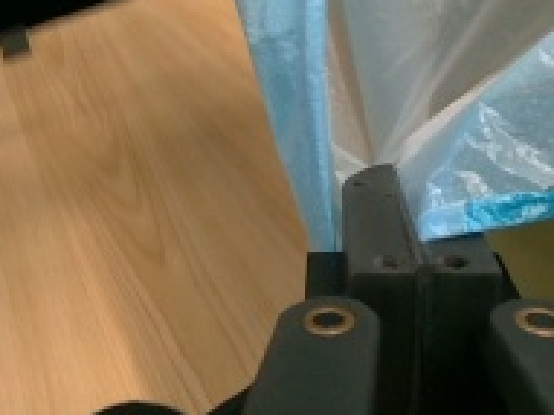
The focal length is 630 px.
Prompt: Estimate how far the spot at (65, 201) lies from the spot at (398, 222) in the physical scene.
a) 455 mm
b) 177 mm
c) 284 mm
Response: c

Prompt: Find the distance between the spot at (65, 201) and the camera.
a) 346 mm
b) 532 mm
c) 225 mm
Response: a

Prompt: Give the depth of the spot at (7, 126) relative to the camera.
a) 413 mm
b) 779 mm
c) 219 mm
d) 116 mm
Response: a

Prompt: The spot at (398, 222) and the spot at (149, 166): which is further from the camera?
a) the spot at (149, 166)
b) the spot at (398, 222)
Response: a

Prompt: What's the z-distance of the spot at (126, 105) from the camera?
a) 406 mm
b) 766 mm
Response: a

Prompt: What's nearer the camera in this picture, the spot at (184, 79) or the spot at (42, 410)?
a) the spot at (184, 79)
b) the spot at (42, 410)
Response: b

